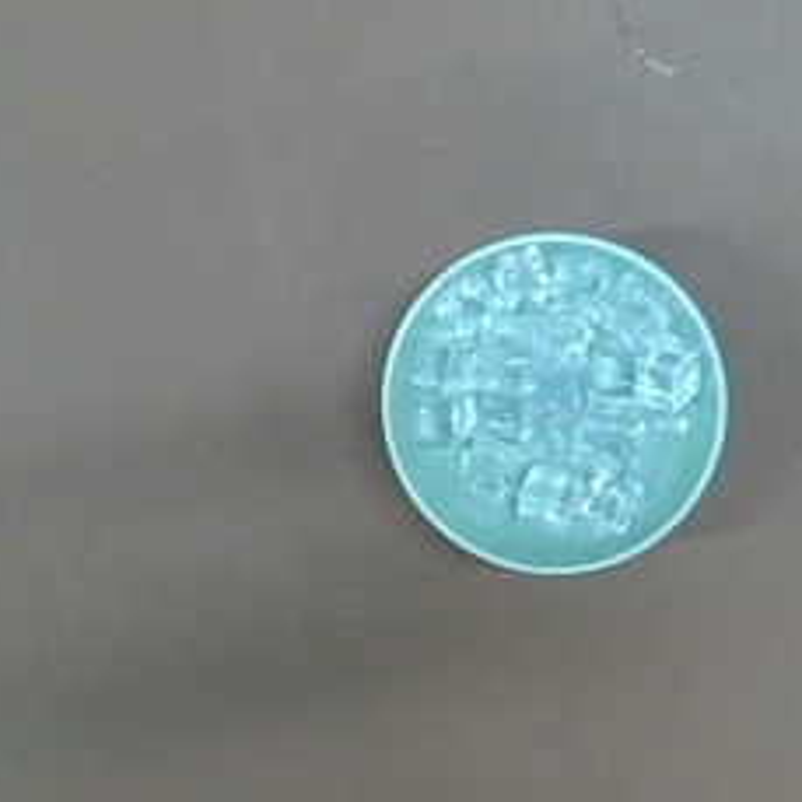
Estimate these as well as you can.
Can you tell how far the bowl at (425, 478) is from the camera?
Approx. 0.548m.
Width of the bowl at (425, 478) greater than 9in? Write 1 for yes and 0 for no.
0
